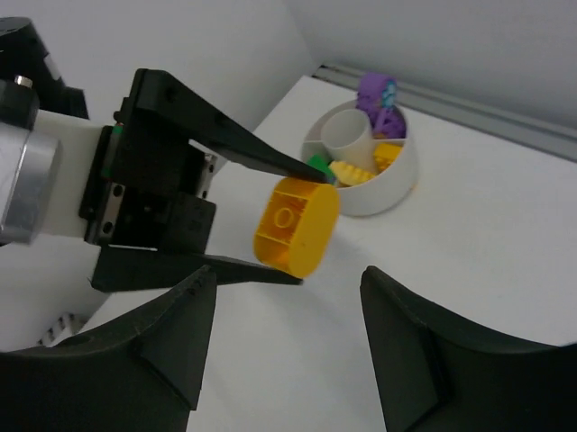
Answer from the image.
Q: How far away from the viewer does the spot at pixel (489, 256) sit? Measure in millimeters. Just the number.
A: 404
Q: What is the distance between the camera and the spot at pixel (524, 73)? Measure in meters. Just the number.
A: 0.449
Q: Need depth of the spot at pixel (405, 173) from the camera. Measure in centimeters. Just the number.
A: 44.4
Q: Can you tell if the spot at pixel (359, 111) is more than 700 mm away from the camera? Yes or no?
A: no
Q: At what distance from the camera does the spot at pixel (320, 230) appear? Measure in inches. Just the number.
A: 9.2
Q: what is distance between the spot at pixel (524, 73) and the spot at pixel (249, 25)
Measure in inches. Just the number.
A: 19.7
